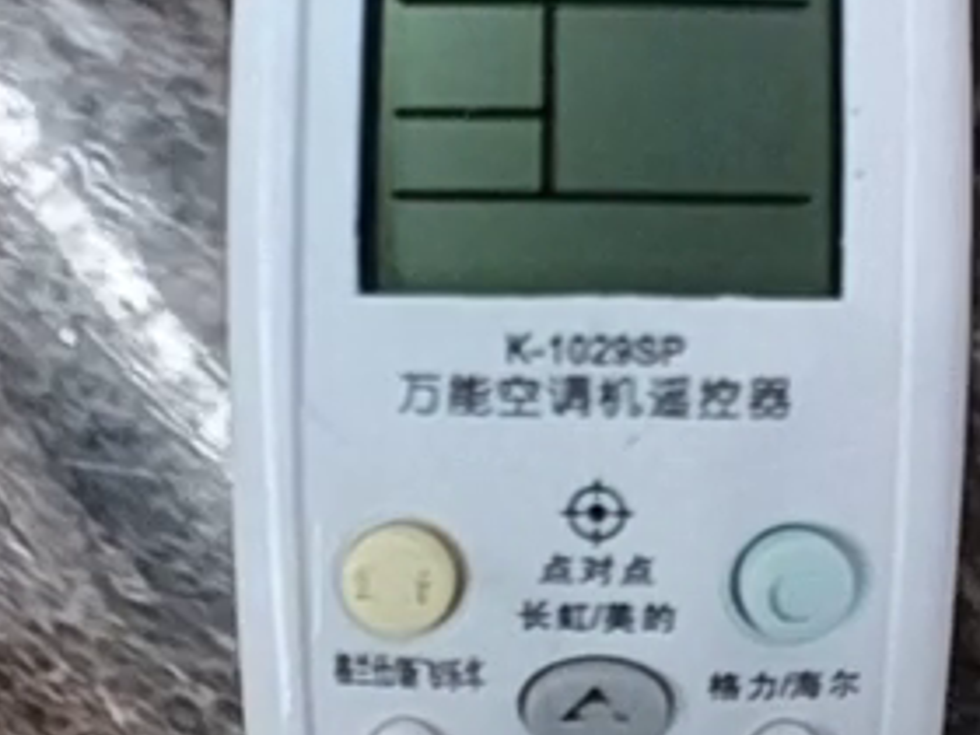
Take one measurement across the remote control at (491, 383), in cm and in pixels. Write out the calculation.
Actual span: about 4.7 cm
Edge pixels: (236, 383), (964, 383)
Span in pixels = 964 - 236 = 728 px
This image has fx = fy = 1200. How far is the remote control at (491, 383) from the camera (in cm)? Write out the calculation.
Depth = focal length * actual span / span in pixels = 1200 * 4.7 / 728 = 7.7 cm
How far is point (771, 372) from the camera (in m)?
0.07
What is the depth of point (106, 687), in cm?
10.7
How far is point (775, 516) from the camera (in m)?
0.07
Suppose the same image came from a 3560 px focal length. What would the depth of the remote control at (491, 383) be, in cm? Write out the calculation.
Depth = focal length * actual span / span in pixels = 3560 * 4.7 / 728 = 23.0 cm
